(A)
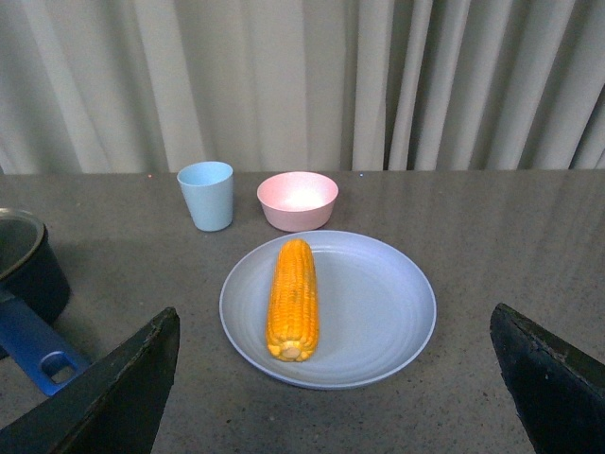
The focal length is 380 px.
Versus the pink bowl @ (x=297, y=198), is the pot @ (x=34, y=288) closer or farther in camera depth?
Closer.

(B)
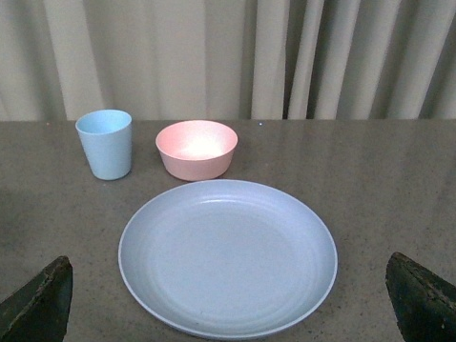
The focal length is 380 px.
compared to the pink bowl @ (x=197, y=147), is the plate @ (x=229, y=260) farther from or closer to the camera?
Closer.

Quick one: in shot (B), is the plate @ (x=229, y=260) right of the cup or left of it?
Right.

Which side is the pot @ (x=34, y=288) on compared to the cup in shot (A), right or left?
Left.

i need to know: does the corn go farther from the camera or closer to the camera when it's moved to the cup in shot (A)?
Farther.

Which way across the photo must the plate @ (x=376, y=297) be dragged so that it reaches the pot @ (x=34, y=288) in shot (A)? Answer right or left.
Left.

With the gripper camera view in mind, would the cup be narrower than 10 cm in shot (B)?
Yes.

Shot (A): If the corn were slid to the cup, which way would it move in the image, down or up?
Up.

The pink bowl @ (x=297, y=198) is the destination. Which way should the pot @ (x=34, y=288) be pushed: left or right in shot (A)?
Right.

